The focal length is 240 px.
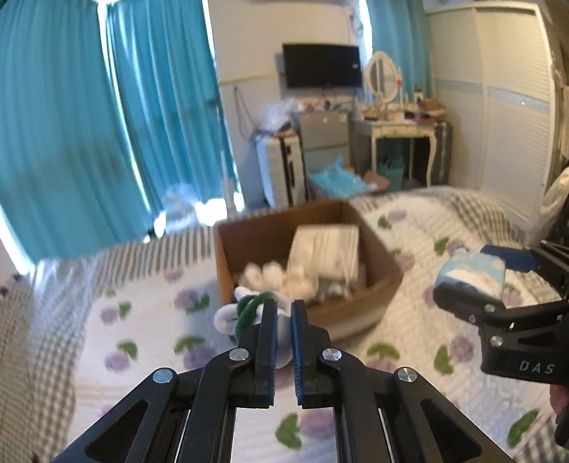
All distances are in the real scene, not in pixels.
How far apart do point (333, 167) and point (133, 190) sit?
5.383 feet

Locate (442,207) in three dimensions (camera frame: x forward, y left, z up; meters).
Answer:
(0.448, -0.340, 0.055)

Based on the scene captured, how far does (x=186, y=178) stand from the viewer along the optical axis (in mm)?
2114

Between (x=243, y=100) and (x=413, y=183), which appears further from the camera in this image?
(x=413, y=183)

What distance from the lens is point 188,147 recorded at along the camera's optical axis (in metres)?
1.979

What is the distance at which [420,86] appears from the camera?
6.462 ft

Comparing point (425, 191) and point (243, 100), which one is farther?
point (243, 100)

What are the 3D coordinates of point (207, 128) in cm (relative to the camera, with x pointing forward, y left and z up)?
(197.6, 68.4, 93.0)

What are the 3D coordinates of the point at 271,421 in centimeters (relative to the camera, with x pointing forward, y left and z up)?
(22.4, 1.5, -22.3)

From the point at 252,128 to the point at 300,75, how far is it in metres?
0.635

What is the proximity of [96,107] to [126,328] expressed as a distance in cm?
182.9

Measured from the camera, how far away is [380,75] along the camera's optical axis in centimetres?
185.4

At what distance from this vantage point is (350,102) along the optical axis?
2.018 metres

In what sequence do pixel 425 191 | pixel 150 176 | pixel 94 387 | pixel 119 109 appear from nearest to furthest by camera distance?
pixel 94 387, pixel 425 191, pixel 119 109, pixel 150 176

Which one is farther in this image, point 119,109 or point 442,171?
point 442,171

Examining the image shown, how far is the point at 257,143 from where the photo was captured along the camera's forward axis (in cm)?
194.8

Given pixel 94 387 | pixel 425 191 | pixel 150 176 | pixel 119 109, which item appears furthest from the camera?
pixel 150 176

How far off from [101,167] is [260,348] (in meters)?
1.855

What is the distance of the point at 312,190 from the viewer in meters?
1.858

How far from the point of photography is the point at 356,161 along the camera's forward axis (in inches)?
86.20

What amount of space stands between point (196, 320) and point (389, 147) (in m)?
2.373

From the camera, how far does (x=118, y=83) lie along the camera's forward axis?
1.467 m

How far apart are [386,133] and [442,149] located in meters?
0.733
